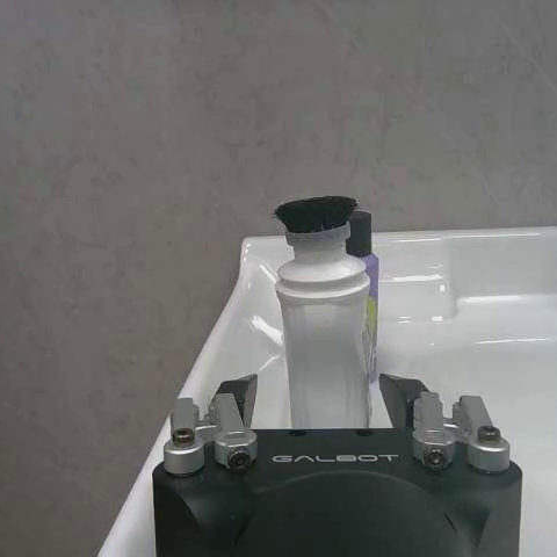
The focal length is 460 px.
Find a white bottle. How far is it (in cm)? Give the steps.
Location: (324, 283)
Edge pixels: (283, 325), (363, 325)
Size in the image = 363 - 283 = 80 px
Physical size ~ 3.4 cm
Depth = focal length * physical size / size in the image = 460 * 3.4 / 80 = 19.6 cm
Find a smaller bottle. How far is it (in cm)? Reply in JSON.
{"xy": [360, 221], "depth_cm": 30.3}
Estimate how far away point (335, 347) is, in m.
0.190
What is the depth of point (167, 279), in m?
0.524
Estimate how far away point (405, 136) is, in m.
0.465
